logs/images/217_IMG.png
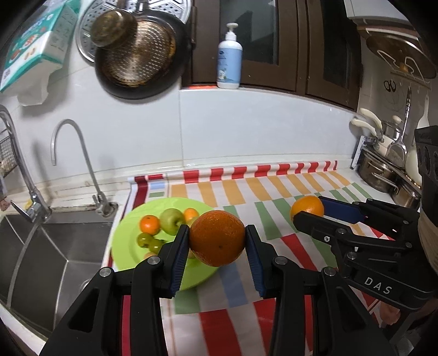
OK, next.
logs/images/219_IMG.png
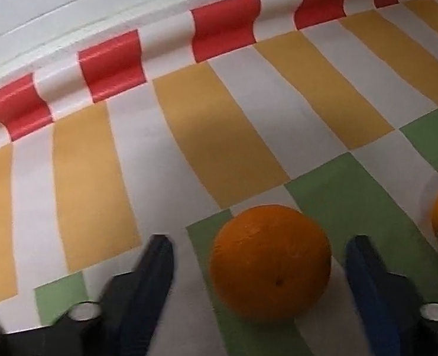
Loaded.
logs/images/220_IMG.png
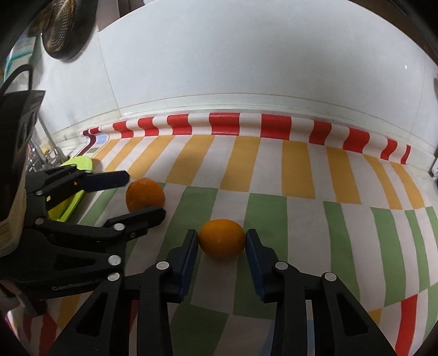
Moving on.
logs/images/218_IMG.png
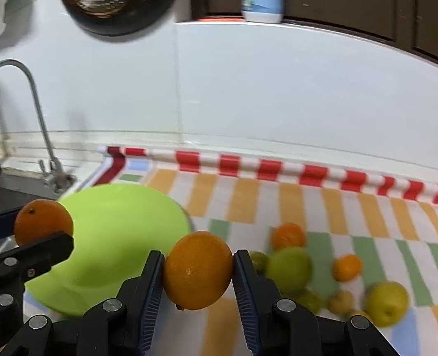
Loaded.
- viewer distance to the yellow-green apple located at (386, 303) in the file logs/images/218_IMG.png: 18.3 centimeters
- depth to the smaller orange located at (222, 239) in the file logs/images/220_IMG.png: 11.1 centimeters
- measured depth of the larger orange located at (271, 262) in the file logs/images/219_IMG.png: 10.7 centimeters
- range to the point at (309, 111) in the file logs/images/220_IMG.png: 20.5 centimeters
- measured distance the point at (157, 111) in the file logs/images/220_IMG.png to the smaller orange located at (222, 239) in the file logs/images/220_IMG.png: 25.4 centimeters
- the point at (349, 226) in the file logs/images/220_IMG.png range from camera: 12.9 centimeters
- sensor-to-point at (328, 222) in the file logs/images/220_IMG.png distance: 13.7 centimeters
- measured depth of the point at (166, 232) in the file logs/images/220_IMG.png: 14.8 centimeters
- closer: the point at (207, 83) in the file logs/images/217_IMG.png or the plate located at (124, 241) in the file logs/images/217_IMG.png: the plate located at (124, 241) in the file logs/images/217_IMG.png
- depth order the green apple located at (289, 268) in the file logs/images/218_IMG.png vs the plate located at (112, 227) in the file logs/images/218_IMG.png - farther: the plate
